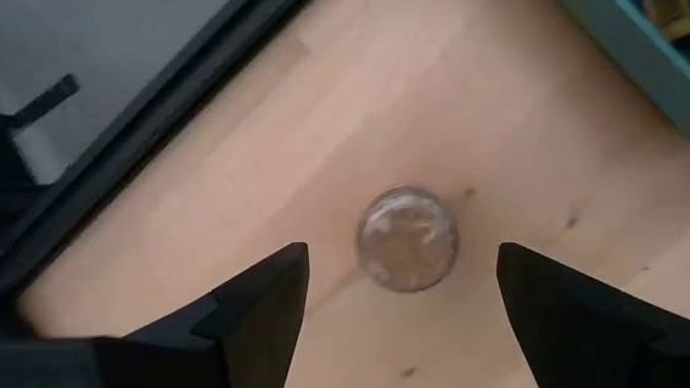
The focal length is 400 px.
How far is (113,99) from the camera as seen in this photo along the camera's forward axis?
0.223 meters

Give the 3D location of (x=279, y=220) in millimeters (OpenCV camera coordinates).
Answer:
(-33, 14, 204)

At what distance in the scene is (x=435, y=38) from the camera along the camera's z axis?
0.185 meters

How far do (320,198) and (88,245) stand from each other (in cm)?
13.3

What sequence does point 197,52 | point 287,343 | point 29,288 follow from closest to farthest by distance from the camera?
point 287,343
point 197,52
point 29,288

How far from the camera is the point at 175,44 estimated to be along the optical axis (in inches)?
8.26

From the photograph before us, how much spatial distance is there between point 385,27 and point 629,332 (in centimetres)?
16.7

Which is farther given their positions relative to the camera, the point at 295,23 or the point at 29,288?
the point at 29,288

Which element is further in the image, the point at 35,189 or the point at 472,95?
the point at 35,189

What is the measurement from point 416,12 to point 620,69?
0.097 meters

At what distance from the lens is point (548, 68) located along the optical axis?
17.8cm

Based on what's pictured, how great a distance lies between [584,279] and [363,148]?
0.129 m

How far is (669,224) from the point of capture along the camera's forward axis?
174mm

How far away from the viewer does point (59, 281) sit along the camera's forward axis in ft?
0.744

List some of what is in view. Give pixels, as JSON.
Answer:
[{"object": "small clear jar", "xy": [408, 239]}]

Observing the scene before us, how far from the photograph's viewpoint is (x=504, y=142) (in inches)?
7.23

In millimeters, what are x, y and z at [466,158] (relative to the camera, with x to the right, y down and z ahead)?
(59, -17, 187)

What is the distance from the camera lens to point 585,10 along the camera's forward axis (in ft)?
0.528
